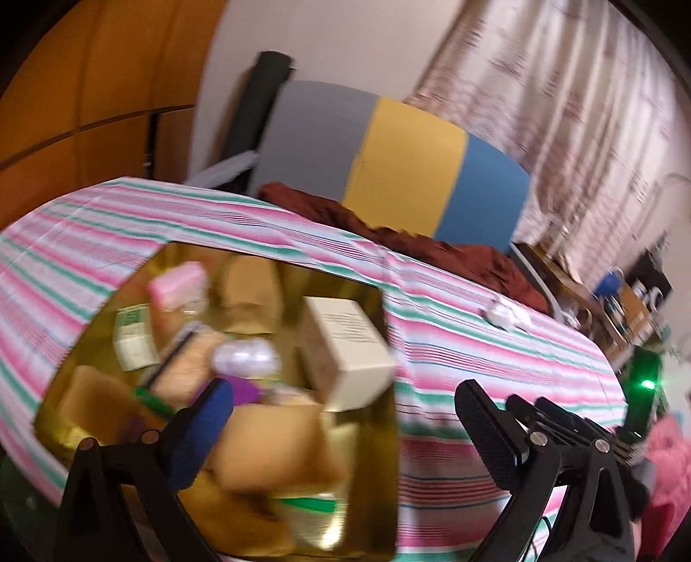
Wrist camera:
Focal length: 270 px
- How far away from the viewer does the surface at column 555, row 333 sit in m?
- Approximately 0.525 m.
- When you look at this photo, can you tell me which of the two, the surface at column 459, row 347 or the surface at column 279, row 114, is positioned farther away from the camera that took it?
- The surface at column 279, row 114.
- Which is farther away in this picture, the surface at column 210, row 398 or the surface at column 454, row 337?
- The surface at column 454, row 337.
